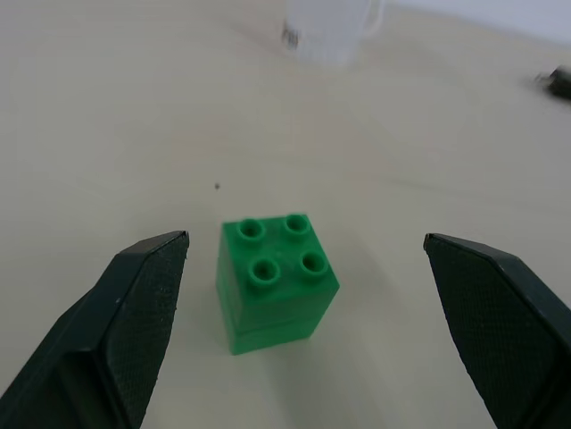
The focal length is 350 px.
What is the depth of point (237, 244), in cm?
11.6
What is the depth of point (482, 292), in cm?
7.5
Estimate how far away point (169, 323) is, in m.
0.08
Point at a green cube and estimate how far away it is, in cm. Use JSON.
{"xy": [277, 281], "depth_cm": 10.6}
